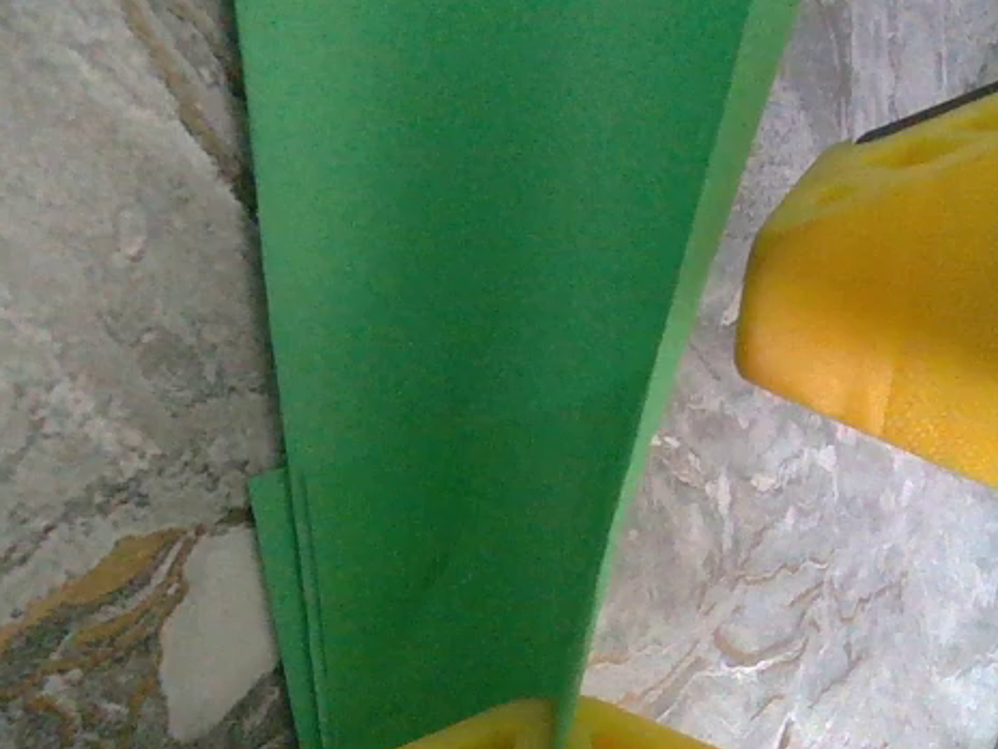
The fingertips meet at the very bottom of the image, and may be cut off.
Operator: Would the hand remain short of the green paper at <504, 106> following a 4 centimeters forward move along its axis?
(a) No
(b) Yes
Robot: a
